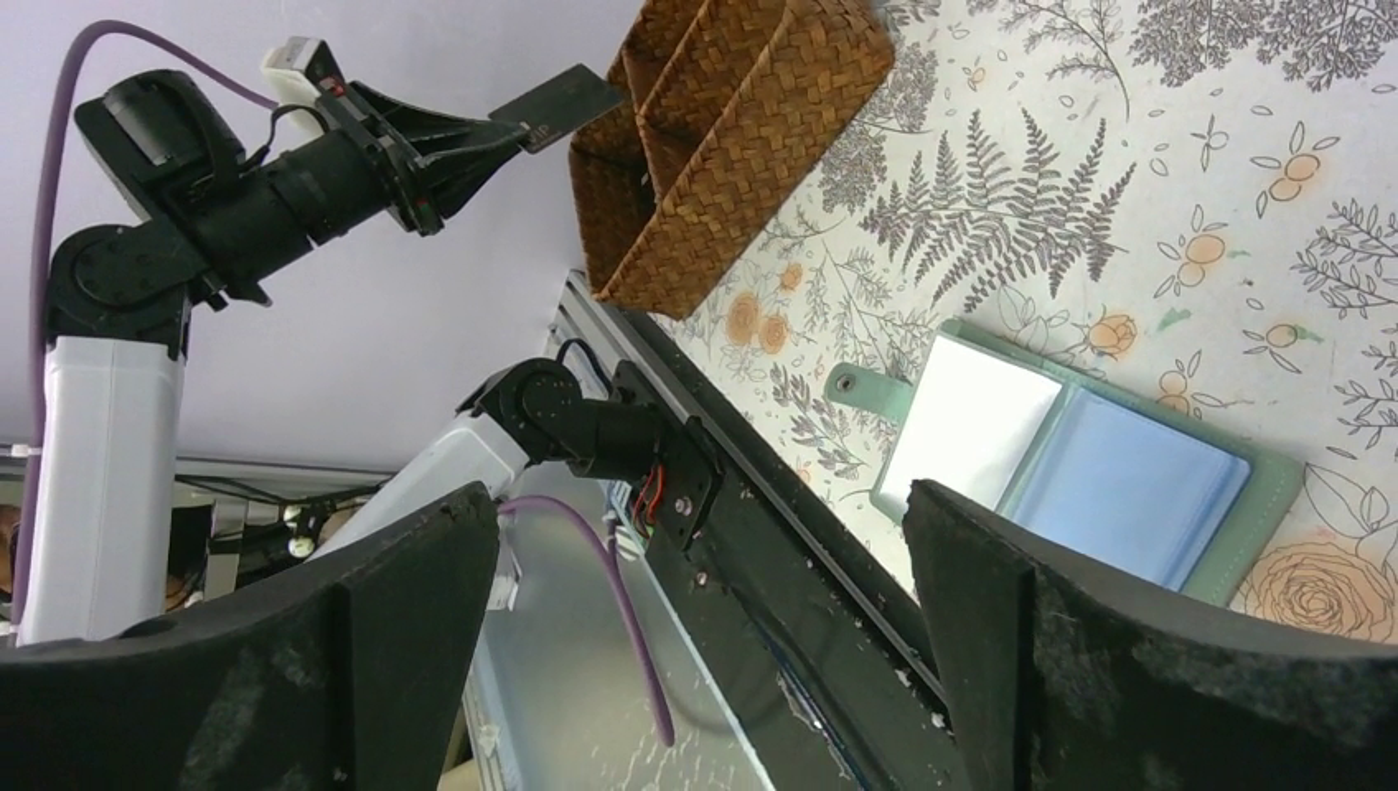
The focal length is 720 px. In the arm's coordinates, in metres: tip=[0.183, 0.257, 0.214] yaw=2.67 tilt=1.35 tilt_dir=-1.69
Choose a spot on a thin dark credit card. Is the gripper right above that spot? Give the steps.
Thin dark credit card: pixel (558, 104)
Going straight down, the gripper lands at: (1171, 536)
Offset right in the image ≈ -0.292 m
Offset up in the image ≈ 0.321 m
Image right, in the arm's axes = (cos(yaw), sin(yaw)) = (cos(2.67), sin(2.67)) = (-0.891, 0.454)
Image up, in the arm's axes = (-sin(yaw), cos(yaw)) = (-0.454, -0.891)
Move = offset right × image right + offset up × image up = -0.292 × (-0.891, 0.454) + 0.321 × (-0.454, -0.891) = (0.114, -0.419) m
New position = tip + move = (0.183, 0.257) + (0.114, -0.419) = (0.297, -0.162) m
Length of the move = √(0.114² + (-0.419)²) = 0.434 m
Lined up (within 0.02 m)? 0.434 ≥ 0.02, so no
